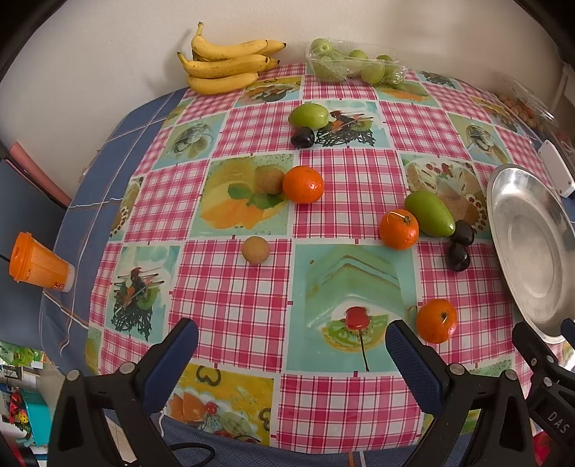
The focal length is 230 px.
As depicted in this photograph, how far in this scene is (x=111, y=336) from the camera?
0.202 m

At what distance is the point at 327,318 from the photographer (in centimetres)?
18.0

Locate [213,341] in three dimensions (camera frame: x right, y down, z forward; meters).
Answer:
(-0.070, 0.099, 0.184)

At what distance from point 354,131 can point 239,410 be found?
351mm

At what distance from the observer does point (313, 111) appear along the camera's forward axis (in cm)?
26.3

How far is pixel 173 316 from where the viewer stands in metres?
0.202

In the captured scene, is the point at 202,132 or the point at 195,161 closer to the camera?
the point at 195,161

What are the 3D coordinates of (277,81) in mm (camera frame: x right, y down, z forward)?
(-22, -312, 386)

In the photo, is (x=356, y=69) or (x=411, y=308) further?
(x=356, y=69)

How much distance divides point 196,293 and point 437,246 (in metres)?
0.248

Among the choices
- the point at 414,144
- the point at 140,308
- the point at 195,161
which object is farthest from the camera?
the point at 195,161

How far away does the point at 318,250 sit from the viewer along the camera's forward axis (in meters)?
0.210

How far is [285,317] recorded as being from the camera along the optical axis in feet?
0.610

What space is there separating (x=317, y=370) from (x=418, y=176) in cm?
23.5

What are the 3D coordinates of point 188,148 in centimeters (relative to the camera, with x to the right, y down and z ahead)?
(-16.0, -14.1, 32.5)

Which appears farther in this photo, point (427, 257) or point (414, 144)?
point (414, 144)

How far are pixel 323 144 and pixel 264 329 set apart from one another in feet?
0.753

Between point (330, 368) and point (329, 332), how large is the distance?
3.1 centimetres

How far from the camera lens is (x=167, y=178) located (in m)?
0.300

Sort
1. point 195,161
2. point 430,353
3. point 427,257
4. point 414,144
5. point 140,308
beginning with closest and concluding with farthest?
point 430,353 < point 427,257 < point 140,308 < point 414,144 < point 195,161

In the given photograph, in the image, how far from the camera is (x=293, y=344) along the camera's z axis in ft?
0.570

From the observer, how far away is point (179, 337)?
0.264 ft

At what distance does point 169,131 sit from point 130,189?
5.56 inches
